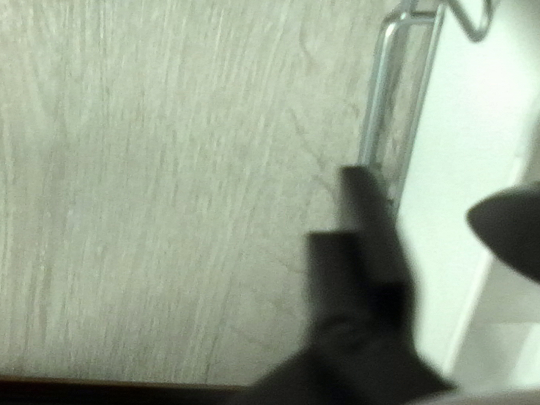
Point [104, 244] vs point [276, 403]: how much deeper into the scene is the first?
about 25.3 cm
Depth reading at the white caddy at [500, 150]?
about 22.0 cm
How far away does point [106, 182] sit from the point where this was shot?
about 33.8 cm
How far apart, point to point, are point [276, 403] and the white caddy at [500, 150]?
about 13.5 cm
